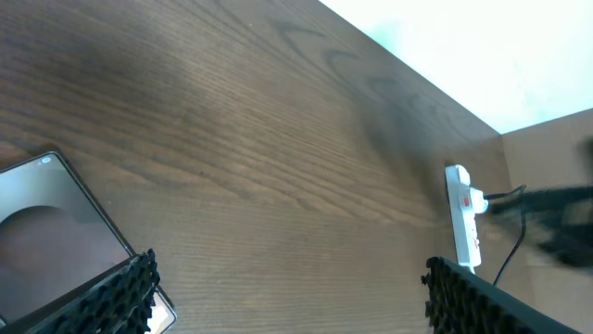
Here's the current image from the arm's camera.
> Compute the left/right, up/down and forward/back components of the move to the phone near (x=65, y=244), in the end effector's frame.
It's 6.4 in left, 2.7 in down and 3.6 in forward.
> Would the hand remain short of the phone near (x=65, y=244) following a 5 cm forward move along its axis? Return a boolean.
true
